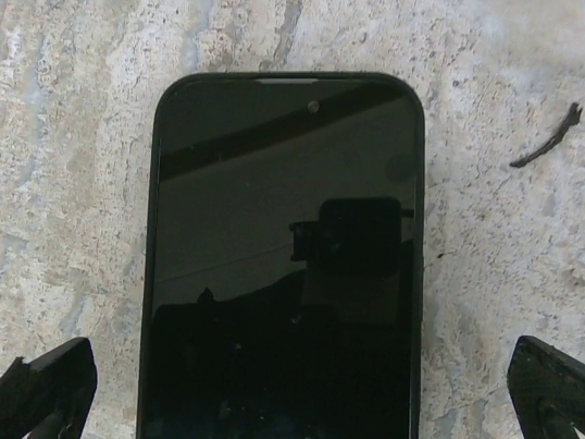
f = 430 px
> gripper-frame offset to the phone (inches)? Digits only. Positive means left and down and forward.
(0.2, -0.1, 0.8)
